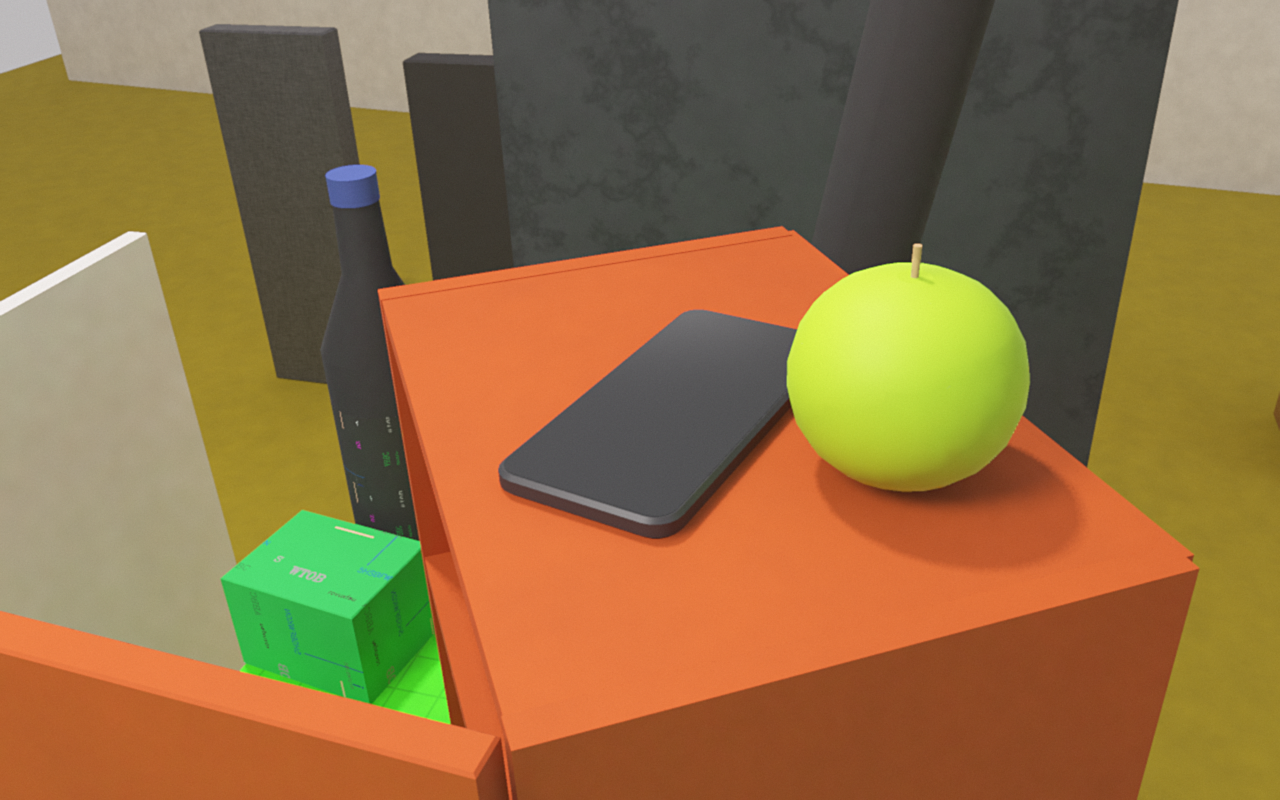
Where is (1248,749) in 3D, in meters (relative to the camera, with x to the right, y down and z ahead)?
(0.872, 0.501, 1.601)

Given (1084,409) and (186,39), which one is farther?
(186,39)

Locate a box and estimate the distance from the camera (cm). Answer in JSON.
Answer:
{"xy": [331, 605], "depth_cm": 68.0}

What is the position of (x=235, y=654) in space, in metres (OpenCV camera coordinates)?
(-0.464, 0.292, 1.283)

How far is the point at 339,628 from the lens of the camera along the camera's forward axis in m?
0.679

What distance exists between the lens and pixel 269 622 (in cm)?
70.8

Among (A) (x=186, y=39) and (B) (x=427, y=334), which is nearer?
(B) (x=427, y=334)

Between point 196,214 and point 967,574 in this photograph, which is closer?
point 967,574

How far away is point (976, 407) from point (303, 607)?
48.8 cm

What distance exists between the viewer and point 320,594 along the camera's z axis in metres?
0.690

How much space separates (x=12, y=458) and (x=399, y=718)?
809 mm

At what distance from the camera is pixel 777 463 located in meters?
0.379

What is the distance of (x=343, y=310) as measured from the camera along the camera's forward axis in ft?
2.306

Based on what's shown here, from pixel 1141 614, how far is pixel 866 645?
0.290ft

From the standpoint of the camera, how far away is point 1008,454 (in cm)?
37.9

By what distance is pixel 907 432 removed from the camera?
32.5 cm

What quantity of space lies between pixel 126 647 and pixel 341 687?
1.367 ft

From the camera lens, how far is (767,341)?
44.0 cm
